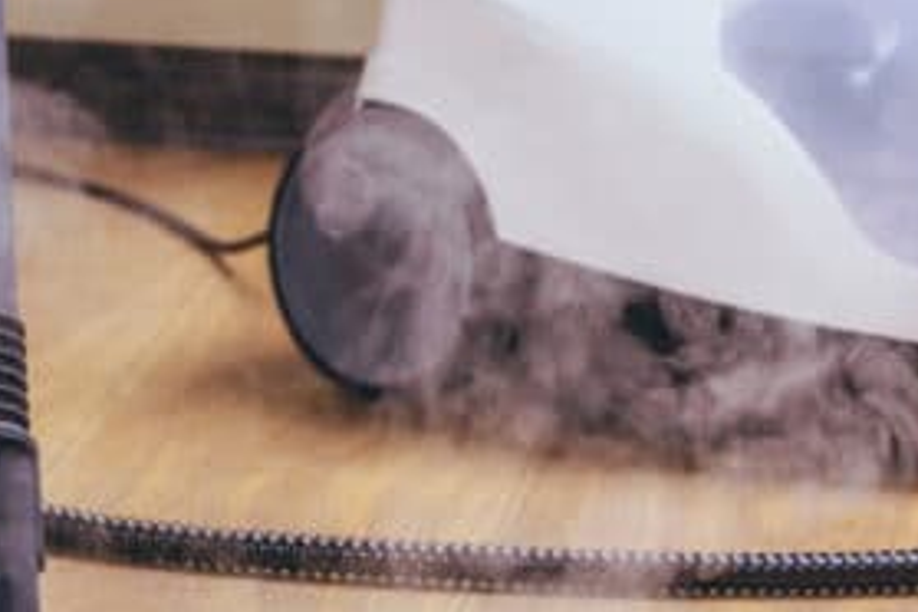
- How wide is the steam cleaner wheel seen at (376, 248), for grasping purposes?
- ~0.12m
